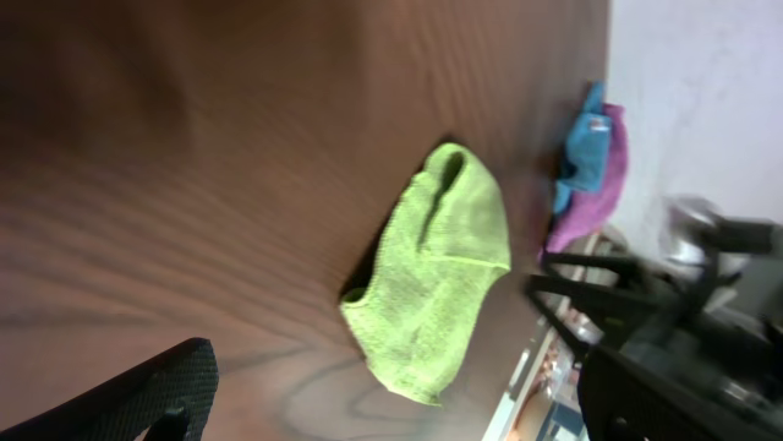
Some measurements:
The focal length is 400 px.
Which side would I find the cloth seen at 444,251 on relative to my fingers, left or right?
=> Hmm, right.
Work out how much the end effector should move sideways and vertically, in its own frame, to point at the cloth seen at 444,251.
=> It's 4.3 centimetres to the right and 10.2 centimetres down in the gripper's frame.
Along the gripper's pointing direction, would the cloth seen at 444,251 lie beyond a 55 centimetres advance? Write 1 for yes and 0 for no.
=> 0
